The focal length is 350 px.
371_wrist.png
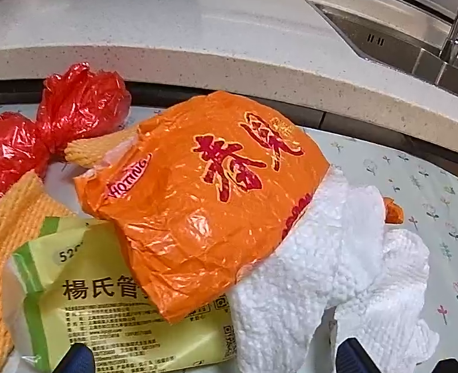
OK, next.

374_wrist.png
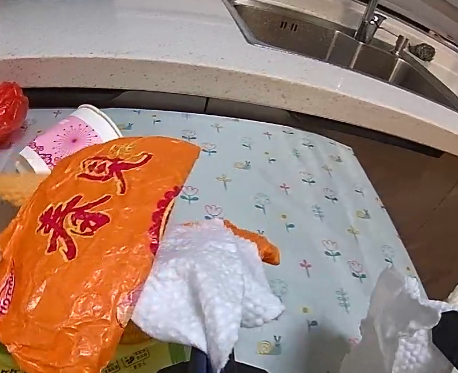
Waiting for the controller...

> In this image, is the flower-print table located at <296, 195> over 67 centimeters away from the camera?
No.
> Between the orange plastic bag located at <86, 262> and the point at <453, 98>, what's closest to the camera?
Should be the orange plastic bag located at <86, 262>.
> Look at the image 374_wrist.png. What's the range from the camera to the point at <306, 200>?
35 centimeters, roughly.
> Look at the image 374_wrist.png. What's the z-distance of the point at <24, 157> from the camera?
27 centimeters, roughly.
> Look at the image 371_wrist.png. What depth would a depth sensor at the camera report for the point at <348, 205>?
18 centimeters.
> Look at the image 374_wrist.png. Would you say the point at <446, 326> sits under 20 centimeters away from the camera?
Yes.
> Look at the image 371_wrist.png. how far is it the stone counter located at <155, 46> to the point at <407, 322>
Close to 32 centimeters.
